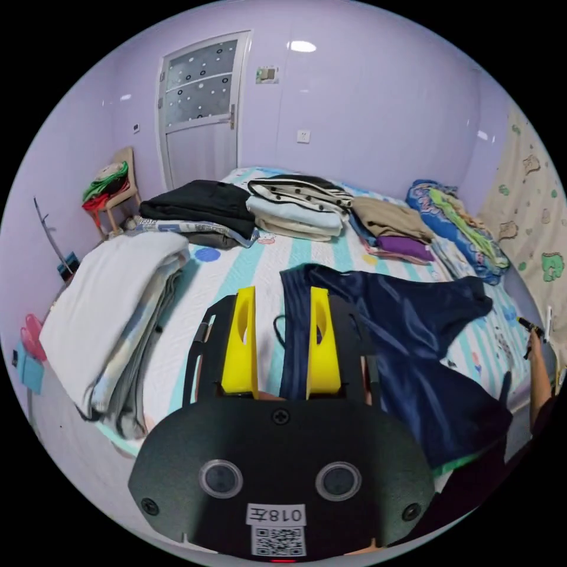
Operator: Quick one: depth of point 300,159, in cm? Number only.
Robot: 155.6
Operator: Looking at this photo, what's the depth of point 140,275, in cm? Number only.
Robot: 30.1
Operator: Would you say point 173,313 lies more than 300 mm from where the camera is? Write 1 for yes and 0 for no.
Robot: 1
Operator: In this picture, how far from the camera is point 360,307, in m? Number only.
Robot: 0.488
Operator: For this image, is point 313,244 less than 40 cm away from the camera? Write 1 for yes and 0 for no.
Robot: 0
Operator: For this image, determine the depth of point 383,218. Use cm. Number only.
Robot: 68.2
